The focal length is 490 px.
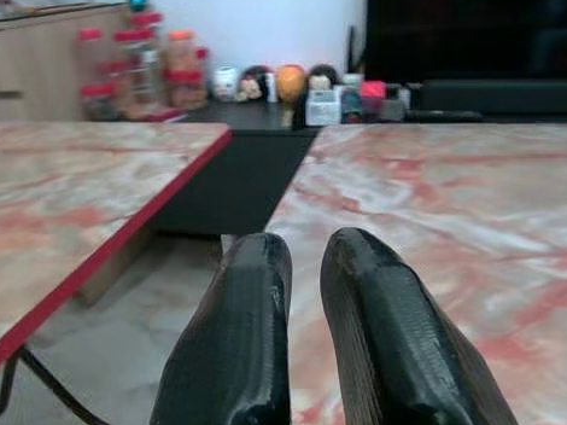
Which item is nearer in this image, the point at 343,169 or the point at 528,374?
the point at 528,374

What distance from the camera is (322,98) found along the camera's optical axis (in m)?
1.30

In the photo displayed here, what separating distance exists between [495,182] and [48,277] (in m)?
0.47

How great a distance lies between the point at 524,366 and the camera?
11.73 inches

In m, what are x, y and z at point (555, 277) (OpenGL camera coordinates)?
(0.209, -0.050, -0.378)

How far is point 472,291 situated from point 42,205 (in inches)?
18.73

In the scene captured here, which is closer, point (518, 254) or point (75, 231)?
point (518, 254)

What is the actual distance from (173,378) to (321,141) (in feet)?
2.20

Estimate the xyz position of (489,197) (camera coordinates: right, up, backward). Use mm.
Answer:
(214, 16, -512)

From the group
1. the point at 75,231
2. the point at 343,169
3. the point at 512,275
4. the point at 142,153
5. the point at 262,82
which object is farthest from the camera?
the point at 262,82

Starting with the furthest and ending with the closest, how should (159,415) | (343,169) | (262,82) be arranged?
(262,82) > (343,169) > (159,415)

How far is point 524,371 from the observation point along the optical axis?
29.4cm

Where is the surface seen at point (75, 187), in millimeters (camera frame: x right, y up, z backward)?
(-267, 32, -611)

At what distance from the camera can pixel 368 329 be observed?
0.07 meters

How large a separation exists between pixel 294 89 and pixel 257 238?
1.49 m

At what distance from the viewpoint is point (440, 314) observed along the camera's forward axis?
2.76 inches

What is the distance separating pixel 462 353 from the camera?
0.07 m

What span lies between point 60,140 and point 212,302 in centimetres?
84.8

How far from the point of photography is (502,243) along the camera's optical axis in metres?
0.43

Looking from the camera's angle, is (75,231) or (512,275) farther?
(75,231)

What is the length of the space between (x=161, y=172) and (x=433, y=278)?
1.295 ft

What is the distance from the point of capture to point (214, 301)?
0.07 metres

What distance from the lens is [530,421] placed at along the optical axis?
26.2cm
